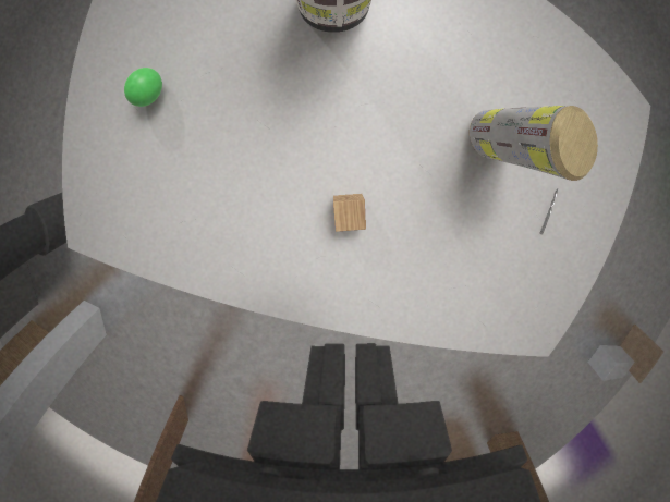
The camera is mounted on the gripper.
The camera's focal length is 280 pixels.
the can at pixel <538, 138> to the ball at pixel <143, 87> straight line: 0.34 metres.
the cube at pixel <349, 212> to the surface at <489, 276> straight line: 0.21 metres.
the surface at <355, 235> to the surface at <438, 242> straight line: 0.09 metres.
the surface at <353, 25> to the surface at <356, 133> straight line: 0.11 metres.
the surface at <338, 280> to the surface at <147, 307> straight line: 1.54 metres.
